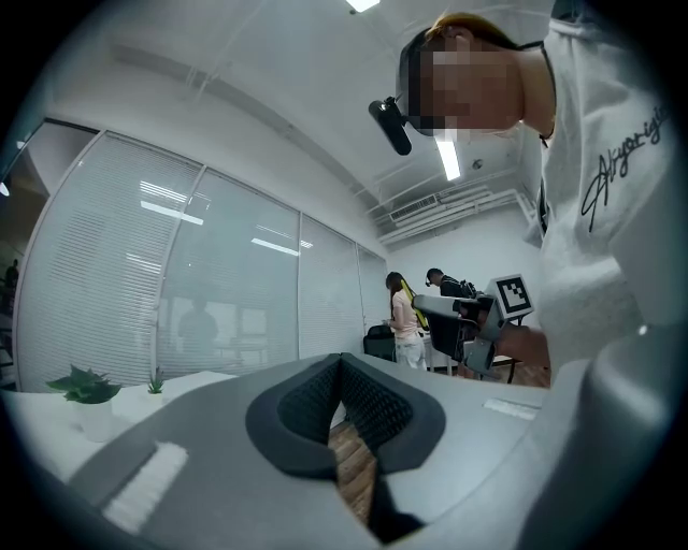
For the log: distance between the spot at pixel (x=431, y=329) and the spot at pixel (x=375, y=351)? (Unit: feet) 6.0 ft
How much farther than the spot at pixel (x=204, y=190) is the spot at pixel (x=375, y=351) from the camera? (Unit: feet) 2.8 ft
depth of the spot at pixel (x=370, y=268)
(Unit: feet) 9.1 ft
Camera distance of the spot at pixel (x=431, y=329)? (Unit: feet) 0.8 ft
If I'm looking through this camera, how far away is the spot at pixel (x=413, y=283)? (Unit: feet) 10.2 ft
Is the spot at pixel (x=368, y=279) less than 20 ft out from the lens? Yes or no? yes
